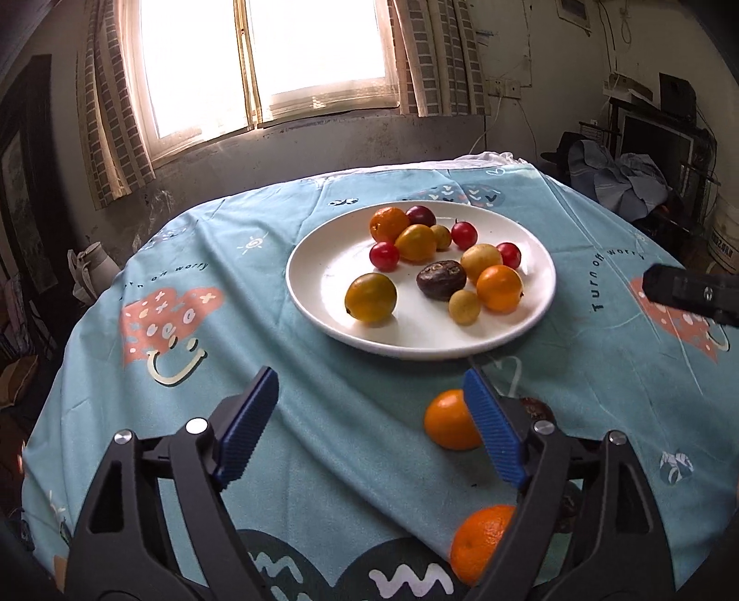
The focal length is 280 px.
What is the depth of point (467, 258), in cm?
24.2
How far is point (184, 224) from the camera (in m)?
0.516
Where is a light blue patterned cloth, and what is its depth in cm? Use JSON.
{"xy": [345, 482], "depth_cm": 13.6}
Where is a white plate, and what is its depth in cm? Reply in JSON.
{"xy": [332, 255], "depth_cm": 30.9}
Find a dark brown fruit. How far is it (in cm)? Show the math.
Location: (439, 278)
Edges: (424, 294), (460, 264)
Size in the image = √((460 - 424)² + (294 - 264)²) = 47 px
Physical size ≈ 4.1 cm
Distance = focal length · physical size / size in the image = 280 · 4.1 / 47 = 24.4 cm
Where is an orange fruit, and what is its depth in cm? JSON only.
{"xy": [447, 420], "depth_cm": 13.9}
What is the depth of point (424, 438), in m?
0.153
